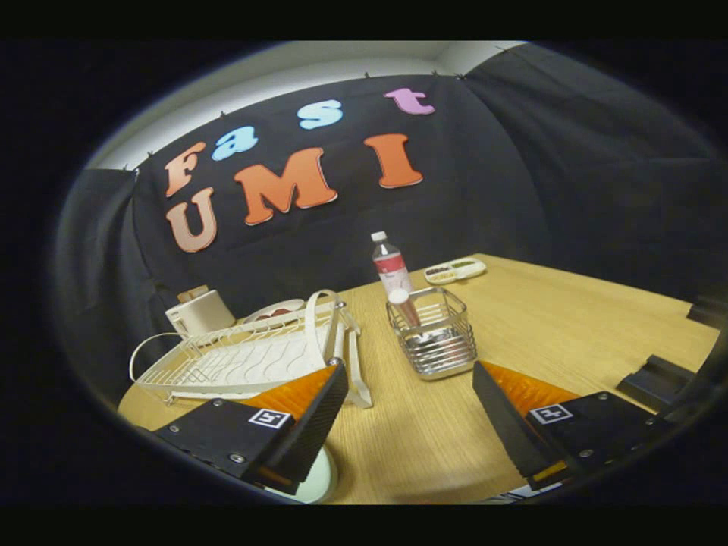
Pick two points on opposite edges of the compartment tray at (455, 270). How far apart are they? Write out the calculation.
True size ≈ 15.8 cm
Edges: (425, 278), (484, 263)
Size in the image = √((484 - 425)² + (278 - 263)²) = 61 px
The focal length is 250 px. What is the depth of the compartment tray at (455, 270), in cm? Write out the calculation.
Distance = focal length · true size / size in the image = 250 · 15.8 / 61 = 64.8 cm
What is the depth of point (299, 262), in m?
0.81
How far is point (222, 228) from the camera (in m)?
0.73
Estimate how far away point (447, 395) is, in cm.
22.0
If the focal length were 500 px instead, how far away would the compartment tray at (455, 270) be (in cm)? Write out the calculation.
Distance = focal length · true size / size in the image = 500 · 15.8 / 61 = 129.5 cm
